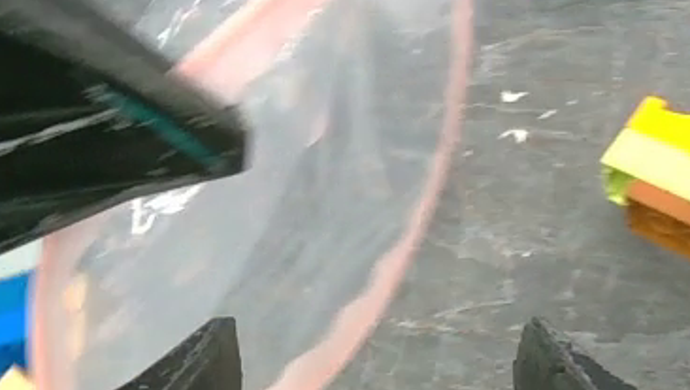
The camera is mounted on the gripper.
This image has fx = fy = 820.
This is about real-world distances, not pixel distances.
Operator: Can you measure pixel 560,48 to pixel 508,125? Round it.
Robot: About 5 centimeters
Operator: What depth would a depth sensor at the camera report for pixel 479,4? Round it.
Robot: About 45 centimeters
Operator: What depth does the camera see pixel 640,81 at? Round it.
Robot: About 39 centimeters
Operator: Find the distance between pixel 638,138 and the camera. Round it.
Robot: About 34 centimeters
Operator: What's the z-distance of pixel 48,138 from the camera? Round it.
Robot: About 17 centimeters
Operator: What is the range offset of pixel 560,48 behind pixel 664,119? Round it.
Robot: About 8 centimeters
